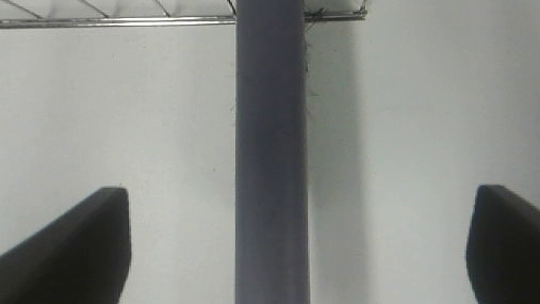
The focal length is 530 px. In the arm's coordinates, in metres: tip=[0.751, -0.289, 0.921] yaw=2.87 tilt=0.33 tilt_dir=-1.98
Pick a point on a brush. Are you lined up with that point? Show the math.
Brush: at (271, 168)
Spot straight below the gripper: (283, 157)
Error right in the picture ≈ -0.005 m
Error up in the picture ≈ -0.004 m
Picture right, in the arm's axes = (cos(yaw), sin(yaw)) = (cos(2.87), sin(2.87)) = (-0.963, 0.268)
Picture up, in the arm's axes = (-sin(yaw), cos(yaw)) = (-0.268, -0.963)
Move = error right × picture right + error up × picture up = -0.005 × (-0.963, 0.268) + (-0.004) × (-0.268, -0.963) = (0.006, 0.003) m
Target = tip + move = (0.751, -0.289) + (0.006, 0.003) = (0.757, -0.286) m
Length of the move = √(0.006² + 0.003²) = 0.007 m
Lined up (within 0.02 m)? 0.007 < 0.02, so yes
